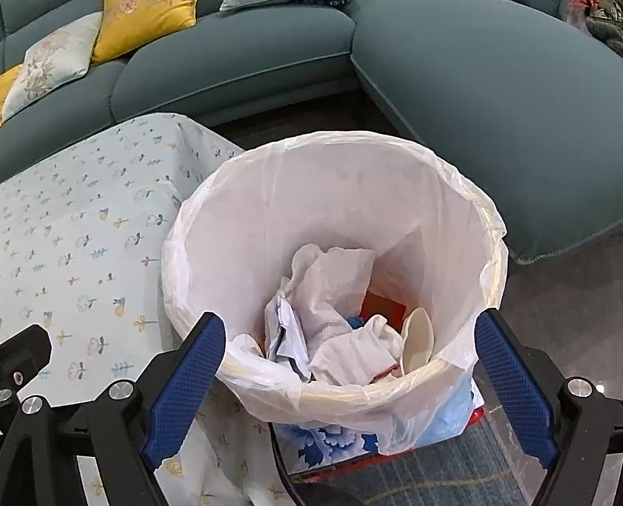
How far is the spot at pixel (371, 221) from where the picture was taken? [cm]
Its depth is about 37.7 centimetres.

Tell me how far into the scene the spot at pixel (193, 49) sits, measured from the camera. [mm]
The spot at pixel (193, 49) sits about 801 millimetres away.

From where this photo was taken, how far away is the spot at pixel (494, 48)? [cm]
The spot at pixel (494, 48) sits about 54.4 centimetres away.

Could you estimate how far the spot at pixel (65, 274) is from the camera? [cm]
29.9 centimetres, roughly.

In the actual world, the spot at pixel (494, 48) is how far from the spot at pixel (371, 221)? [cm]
49.7 centimetres or so.

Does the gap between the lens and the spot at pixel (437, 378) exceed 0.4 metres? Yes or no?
No

